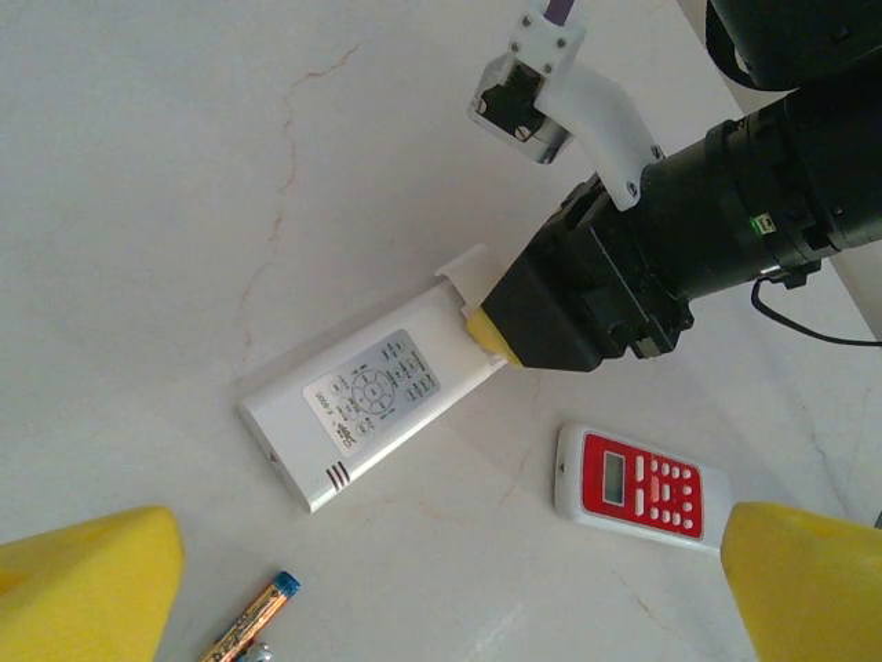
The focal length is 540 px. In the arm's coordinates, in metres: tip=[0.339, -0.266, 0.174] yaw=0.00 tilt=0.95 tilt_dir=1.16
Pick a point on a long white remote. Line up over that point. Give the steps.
Long white remote: at (325, 421)
Spot straight below the gripper: (263, 545)
Gap right in the picture ≈ 0.016 m
Gap up in the picture ≈ 0.049 m
Picture right, in the arm's axes = (cos(yaw), sin(yaw)) = (cos(0.00), sin(0.00)) = (1.000, 0.000)
Picture up, in the arm's axes = (-sin(yaw), cos(yaw)) = (0.000, 1.000)
Move = gap right * picture right + gap up * picture up = 0.016 * (1.000, 0.000) + 0.049 * (0.000, 1.000) = (0.016, 0.049) m
Goal = tip + move = (0.339, -0.266) + (0.016, 0.049) = (0.355, -0.217) m
Length of the move = sqrt(0.016^2 + 0.049^2) = 0.052 m
Already lined up (within 0.02 m)? 0.052 >= 0.02, so no
